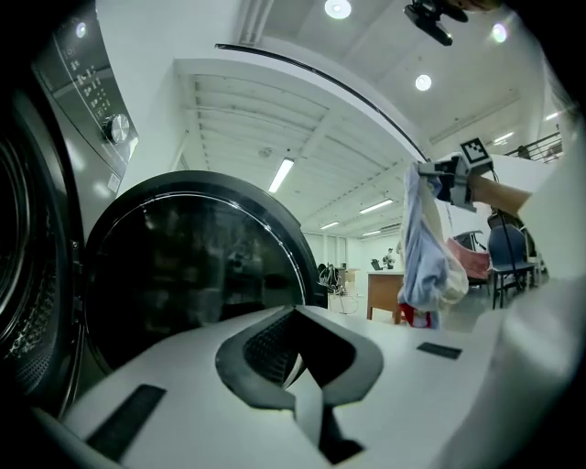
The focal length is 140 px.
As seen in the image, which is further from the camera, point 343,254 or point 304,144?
point 343,254

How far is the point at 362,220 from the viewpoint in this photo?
5493 millimetres

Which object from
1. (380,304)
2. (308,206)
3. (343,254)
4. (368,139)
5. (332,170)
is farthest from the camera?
(343,254)

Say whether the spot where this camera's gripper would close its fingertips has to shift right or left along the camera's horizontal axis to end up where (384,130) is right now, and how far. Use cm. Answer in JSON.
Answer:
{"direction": "right", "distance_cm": 150.0}

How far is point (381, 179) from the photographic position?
9.174ft

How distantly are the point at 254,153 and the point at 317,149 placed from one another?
1.244 m

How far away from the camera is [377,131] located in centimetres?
169.8

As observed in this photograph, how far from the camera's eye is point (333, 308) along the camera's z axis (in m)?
2.501

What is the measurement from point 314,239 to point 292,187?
3177mm

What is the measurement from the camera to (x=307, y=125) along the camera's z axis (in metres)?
1.819

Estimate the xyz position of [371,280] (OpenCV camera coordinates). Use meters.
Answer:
(0.849, 0.452, 1.306)

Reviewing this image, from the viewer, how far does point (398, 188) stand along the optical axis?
10.534 ft

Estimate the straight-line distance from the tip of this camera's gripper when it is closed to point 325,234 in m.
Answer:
6.432

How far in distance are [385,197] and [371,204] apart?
0.626m

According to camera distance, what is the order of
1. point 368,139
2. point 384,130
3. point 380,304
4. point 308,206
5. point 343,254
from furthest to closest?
point 343,254 > point 308,206 > point 368,139 > point 384,130 > point 380,304

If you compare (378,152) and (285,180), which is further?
(285,180)

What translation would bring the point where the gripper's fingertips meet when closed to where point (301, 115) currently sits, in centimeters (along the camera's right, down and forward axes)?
(15.4, -187.8, 155.1)

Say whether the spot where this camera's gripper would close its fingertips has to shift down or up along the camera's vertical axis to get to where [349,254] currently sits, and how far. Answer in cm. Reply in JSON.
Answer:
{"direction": "down", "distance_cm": 69.3}

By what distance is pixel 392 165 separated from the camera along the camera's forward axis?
8.055 ft

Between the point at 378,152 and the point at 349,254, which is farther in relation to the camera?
the point at 349,254

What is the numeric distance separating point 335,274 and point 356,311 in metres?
1.042

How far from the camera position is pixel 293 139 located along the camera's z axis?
212.6cm

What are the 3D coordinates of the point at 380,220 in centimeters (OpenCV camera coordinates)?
(401.7, -79.7, 554.5)

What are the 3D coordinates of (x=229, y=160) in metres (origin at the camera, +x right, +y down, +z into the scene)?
(-1.337, -1.686, 2.636)

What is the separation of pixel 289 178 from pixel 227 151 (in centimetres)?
157.4

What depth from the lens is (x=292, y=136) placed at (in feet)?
6.723

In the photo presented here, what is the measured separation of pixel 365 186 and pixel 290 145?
2.241m
